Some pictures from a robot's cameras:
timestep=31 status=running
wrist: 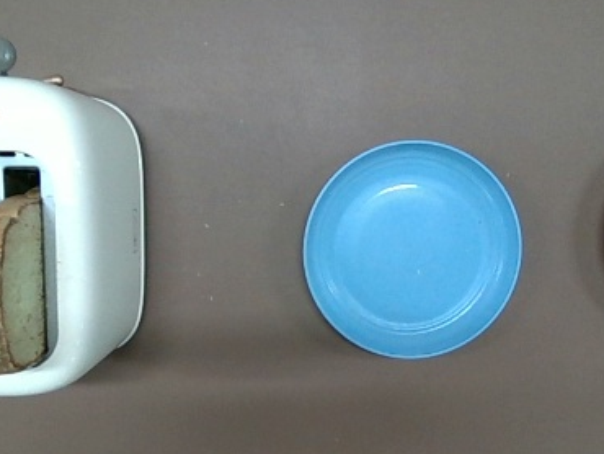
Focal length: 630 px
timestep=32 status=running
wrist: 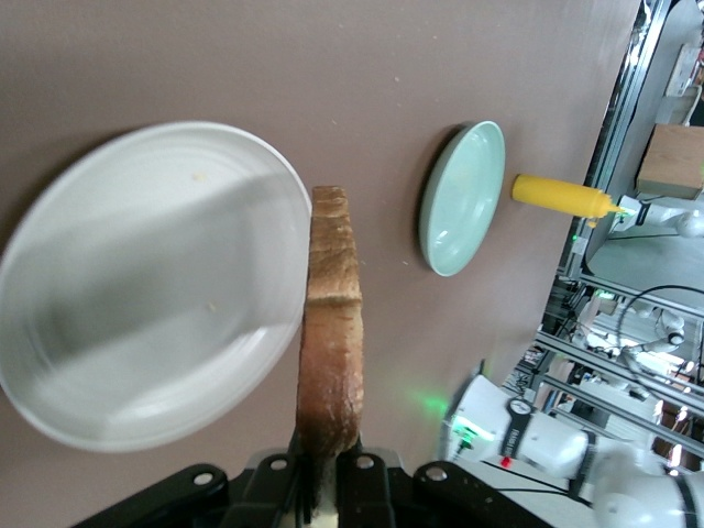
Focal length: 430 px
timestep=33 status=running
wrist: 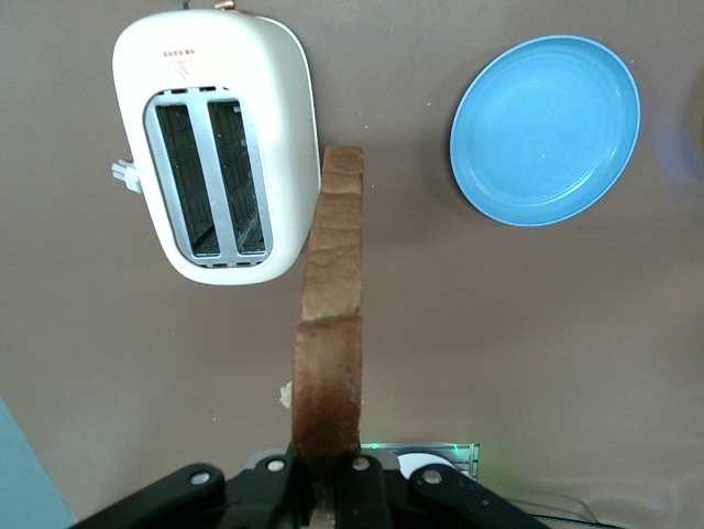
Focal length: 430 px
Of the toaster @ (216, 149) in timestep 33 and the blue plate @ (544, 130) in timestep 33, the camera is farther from the blue plate.
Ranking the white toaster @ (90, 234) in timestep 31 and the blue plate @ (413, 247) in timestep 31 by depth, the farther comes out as the blue plate.
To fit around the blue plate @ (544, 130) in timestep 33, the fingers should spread 7.9 inches.
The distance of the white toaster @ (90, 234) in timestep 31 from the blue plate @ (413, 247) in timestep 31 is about 11.6 inches.
